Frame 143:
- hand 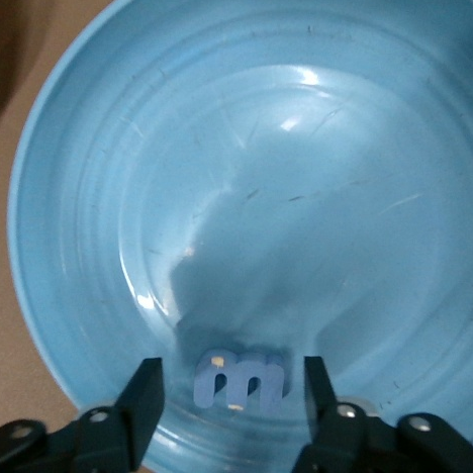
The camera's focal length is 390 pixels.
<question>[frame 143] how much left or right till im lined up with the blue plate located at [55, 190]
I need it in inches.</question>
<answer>left by 2.6 inches</answer>
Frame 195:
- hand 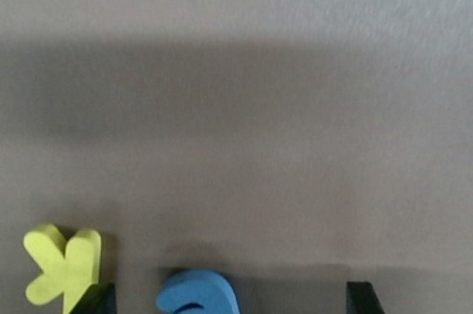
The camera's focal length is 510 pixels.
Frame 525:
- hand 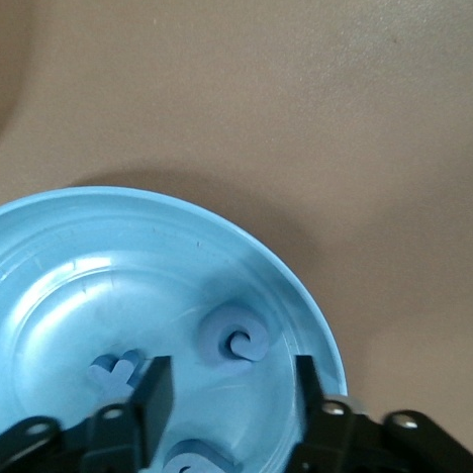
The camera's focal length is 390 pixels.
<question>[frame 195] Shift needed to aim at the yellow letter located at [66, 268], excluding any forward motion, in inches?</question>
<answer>left by 2.0 inches, up by 0.5 inches</answer>
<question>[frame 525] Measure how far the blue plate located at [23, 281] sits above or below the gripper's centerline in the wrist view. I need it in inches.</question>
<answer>up by 1.4 inches</answer>
